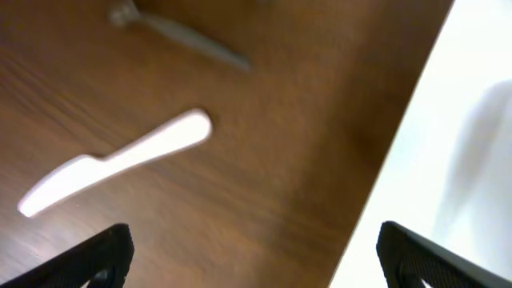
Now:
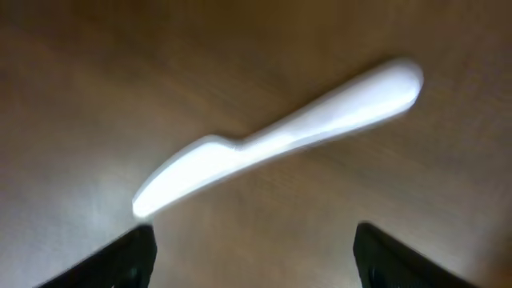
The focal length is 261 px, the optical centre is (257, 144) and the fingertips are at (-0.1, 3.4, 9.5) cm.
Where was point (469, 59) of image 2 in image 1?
[238, 111]
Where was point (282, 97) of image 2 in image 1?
[133, 128]
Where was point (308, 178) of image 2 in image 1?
[149, 182]
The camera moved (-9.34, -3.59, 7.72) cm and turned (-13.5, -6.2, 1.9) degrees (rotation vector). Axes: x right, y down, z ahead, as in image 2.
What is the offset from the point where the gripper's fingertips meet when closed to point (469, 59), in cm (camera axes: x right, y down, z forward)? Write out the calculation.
In image 1: (238, 111)
Lens distortion: small
Without the rotation = (238, 111) rotated by (13.5, 6.2, -1.9) degrees = (264, 46)
Parallax in x = 264 − 469 = -205 px
Pixels from centre = 264 − 257 = 7 px
Depth = (focal length × move right − pixels from centre × move ahead) / parallax = (261 × (-9.34) − 7 × 7.72) / (-205) = (-2437.74 − 54.04) / (-205) = -2491.78 / (-205) = 12.2 cm
Right of the camera ≈ 10.1 cm
Down from the camera ≈ -4.0 cm
Offset = (right, down, depth) − fingertips = (10.1, -4.0, 12.2) − (-0.1, 3.4, 9.5) = (10.2, -7.4, 2.7) cm
Between the fingers? no
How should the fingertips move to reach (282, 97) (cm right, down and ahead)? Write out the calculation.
In image 1: (133, 128)
Lens distortion: small
Without the rotation = (133, 128) rotated by (13.5, 6.2, -1.9) degrees = (160, 70)
Parallax in x = 160 − 282 = -122 px
Pixels from centre = 160 − 257 = -97 px
Depth = (focal length × move right − pixels from centre × move ahead) / parallax = (261 × (-9.34) − (-97) × 7.72) / (-122) = (-2437.74 − (-748.84)) / (-122) = -1688.9 / (-122) = 13.8 cm
Right of the camera = (x − centre x) × depth / focal length = (282 − 257) × 13.8 / 261 = 1.3 cm
Down from the camera = (y − centre y) × depth / focal length = (97 − 144) × 13.8 / 261 = -2.5 cm
Offset = (right, down, depth) − fingertips = (1.3, -2.5, 13.8) − (-0.1, 3.4, 9.5) = (1.4, -5.9, 4.3) cm
Between the fingers? no
